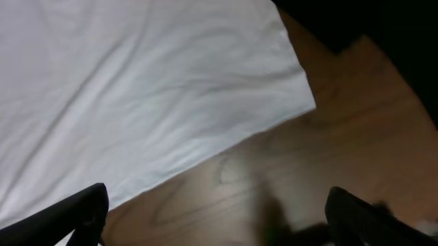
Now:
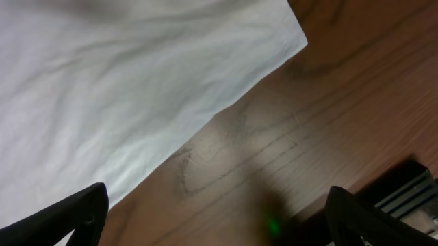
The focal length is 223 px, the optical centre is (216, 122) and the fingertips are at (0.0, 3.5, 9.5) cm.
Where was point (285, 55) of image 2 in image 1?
[300, 109]
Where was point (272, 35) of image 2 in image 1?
[294, 97]
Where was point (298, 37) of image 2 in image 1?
[310, 101]
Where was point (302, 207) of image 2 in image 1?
[296, 220]
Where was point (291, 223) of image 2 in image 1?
[285, 230]
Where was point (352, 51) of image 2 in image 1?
[343, 117]
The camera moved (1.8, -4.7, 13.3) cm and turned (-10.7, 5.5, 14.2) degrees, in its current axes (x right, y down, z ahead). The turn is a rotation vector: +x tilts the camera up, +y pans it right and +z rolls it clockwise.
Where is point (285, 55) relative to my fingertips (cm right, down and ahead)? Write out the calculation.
In image 1: (300, 109)
Lens distortion: small, but the point shifts too little to triangulate reliably
Depth by eye ~ 19.7 cm
Right of the camera = (x - centre x) * depth / focal length = (285 - 216) * 19.7 / 223 = 6.1 cm
Down from the camera = (y - centre y) * depth / focal length = (55 - 122) * 19.7 / 223 = -5.9 cm
From the fingertips = (right, down, depth) - fingertips = (6.1, -5.9, 19.7) - (0.0, 3.5, 9.5) = (6.1, -9.4, 10.2) cm
Would closing now pinch that exact spot? no
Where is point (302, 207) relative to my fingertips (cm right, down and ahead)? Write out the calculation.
In image 1: (296, 220)
Lens distortion: small
Without the rotation = (296, 220) rotated by (10.7, -5.5, -14.2) degrees = (284, 154)
Parallax in y = 154 - 207 = -53 px
Pixels from centre = 154 - 122 = 32 px
Depth = (focal length * move down - pixels from centre * move ahead) / parallax = (223 * (-4.7) - 32 * 13.3) / (-53) = (-1048.1 - 425.6) / (-53) = -1473.7 / (-53) = 27.8 cm
Right of the camera ~ 10.8 cm
Down from the camera ~ 10.8 cm
From the fingertips = (right, down, depth) - fingertips = (10.8, 10.8, 27.8) - (0.0, 3.5, 9.5) = (10.8, 7.3, 18.3) cm
Would closing now pinch that exact spot? no
